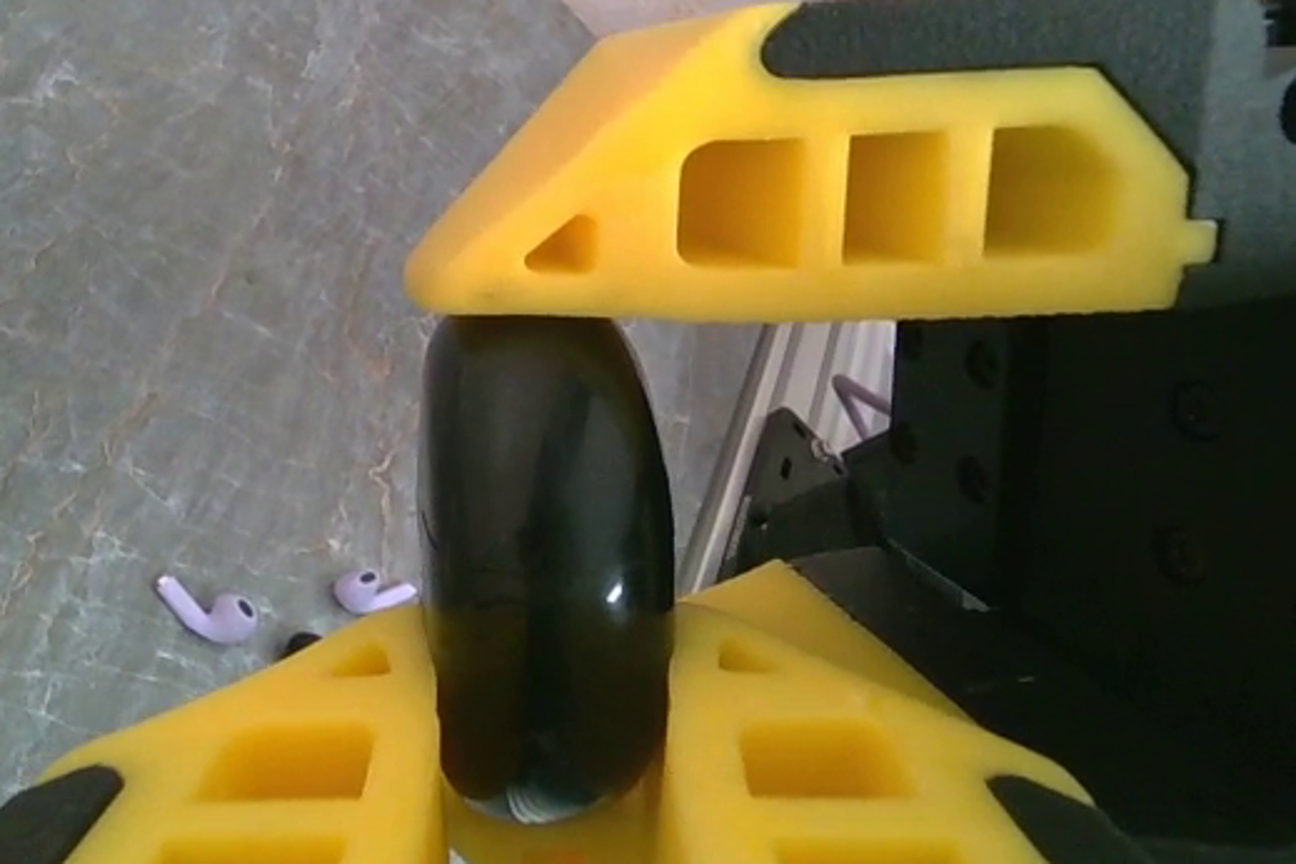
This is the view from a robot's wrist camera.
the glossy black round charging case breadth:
0.019 m
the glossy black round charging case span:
0.040 m
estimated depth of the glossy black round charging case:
0.075 m
